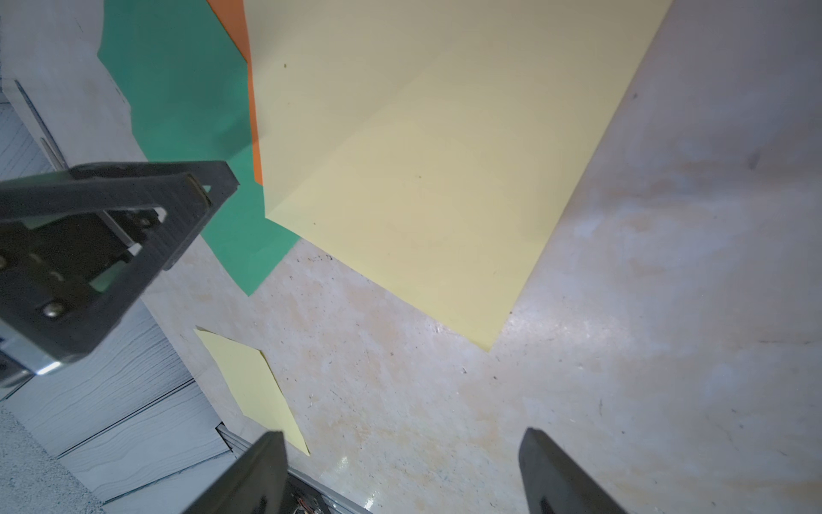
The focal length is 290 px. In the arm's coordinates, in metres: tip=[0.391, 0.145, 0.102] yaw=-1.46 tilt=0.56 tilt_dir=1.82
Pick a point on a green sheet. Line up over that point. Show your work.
Green sheet: at (172, 59)
Going straight down, the gripper lands at: (491, 295)
Error right in the picture ≈ -0.260 m
Error up in the picture ≈ 0.108 m
Picture right, in the arm's axes = (cos(yaw), sin(yaw)) = (cos(-1.46), sin(-1.46)) = (0.111, -0.994)
Picture up, in the arm's axes = (-sin(yaw), cos(yaw)) = (0.994, 0.111)
Move = error right * picture right + error up * picture up = -0.260 * (0.111, -0.994) + 0.108 * (0.994, 0.111) = (0.078, 0.270) m
Goal = tip + move = (0.391, 0.145) + (0.078, 0.270) = (0.469, 0.415) m
Length of the move = sqrt(0.078^2 + 0.270^2) = 0.281 m
Already lined up (within 0.02 m)? 0.281 >= 0.02, so no
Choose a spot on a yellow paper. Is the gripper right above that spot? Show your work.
Yellow paper: at (435, 113)
Going straight down, the gripper lands at: (491, 295)
Error right in the picture ≈ -0.039 m
Error up in the picture ≈ 0.083 m
Picture right, in the arm's axes = (cos(yaw), sin(yaw)) = (cos(-1.46), sin(-1.46)) = (0.111, -0.994)
Picture up, in the arm's axes = (-sin(yaw), cos(yaw)) = (0.994, 0.111)
Move = error right * picture right + error up * picture up = -0.039 * (0.111, -0.994) + 0.083 * (0.994, 0.111) = (0.078, 0.048) m
Goal = tip + move = (0.391, 0.145) + (0.078, 0.048) = (0.469, 0.193) m
Length of the move = sqrt(0.078^2 + 0.048^2) = 0.092 m
Lined up (within 0.02 m)? 0.092 >= 0.02, so no
